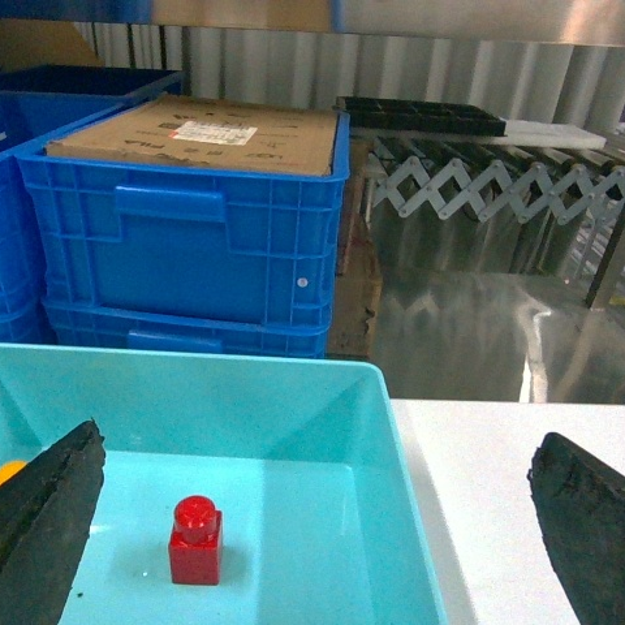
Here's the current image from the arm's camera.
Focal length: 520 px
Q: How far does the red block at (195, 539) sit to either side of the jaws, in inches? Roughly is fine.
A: Around 2 in left.
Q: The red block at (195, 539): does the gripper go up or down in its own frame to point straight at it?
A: You'd move down.
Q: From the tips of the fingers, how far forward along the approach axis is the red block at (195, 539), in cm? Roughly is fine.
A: Approximately 13 cm.
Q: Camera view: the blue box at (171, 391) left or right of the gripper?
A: Left, as far as I can tell.
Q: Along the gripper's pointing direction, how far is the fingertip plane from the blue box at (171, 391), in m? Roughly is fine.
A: Around 0.25 m forward.
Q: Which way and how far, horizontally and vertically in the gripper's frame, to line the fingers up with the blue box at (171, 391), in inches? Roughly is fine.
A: Move the gripper 4 in left and 7 in down.
